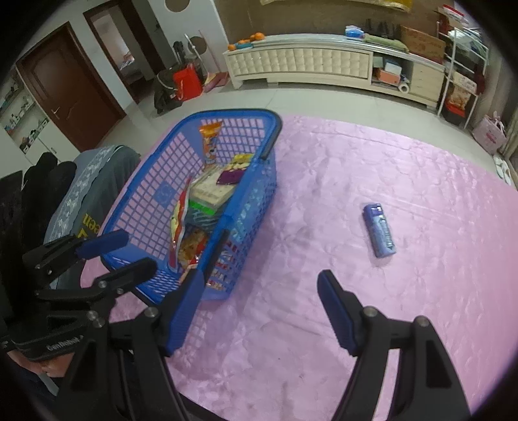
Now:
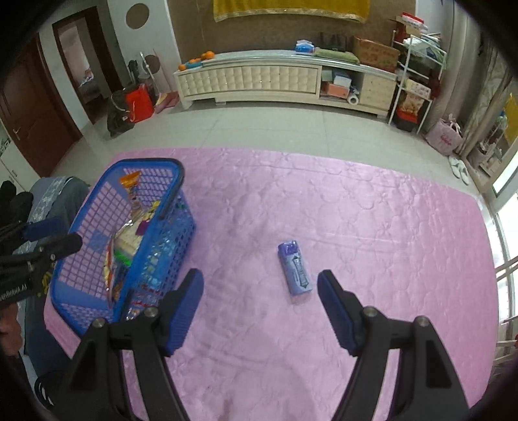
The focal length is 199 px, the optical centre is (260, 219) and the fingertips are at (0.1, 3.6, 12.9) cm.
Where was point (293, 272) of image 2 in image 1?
[380, 233]
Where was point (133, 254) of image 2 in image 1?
[215, 202]
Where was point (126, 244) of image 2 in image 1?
[204, 193]
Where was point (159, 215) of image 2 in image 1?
[261, 156]
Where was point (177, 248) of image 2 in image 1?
[264, 200]
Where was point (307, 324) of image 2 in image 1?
[390, 288]
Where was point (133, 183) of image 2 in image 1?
[214, 134]
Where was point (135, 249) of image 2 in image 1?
[218, 197]
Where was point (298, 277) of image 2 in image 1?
[385, 238]
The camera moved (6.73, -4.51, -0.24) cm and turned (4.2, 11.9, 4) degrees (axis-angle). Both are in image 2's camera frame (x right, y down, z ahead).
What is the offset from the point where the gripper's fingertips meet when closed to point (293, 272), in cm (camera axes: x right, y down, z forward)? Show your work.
In image 1: (380, 233)
Lens distortion: too large to triangulate
Estimated depth ~ 26.4 cm
Right of the camera ~ 4.6 cm
Down from the camera ~ 7.3 cm
From the fingertips = (right, down, depth) - fingertips = (4.6, 7.3, 26.4) - (0.1, 3.6, 12.9) = (4.5, 3.7, 13.5) cm
Is that point where the fingertips would close? no
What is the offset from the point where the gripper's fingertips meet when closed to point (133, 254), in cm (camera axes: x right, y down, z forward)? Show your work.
In image 1: (215, 202)
Lens distortion: too large to triangulate
Estimated depth ~ 22.7 cm
Right of the camera ~ -17.3 cm
Down from the camera ~ 4.7 cm
From the fingertips = (right, down, depth) - fingertips = (-17.3, 4.7, 22.7) - (0.1, 3.6, 12.9) = (-17.4, 1.1, 9.8) cm
Is that point where the fingertips would close? no
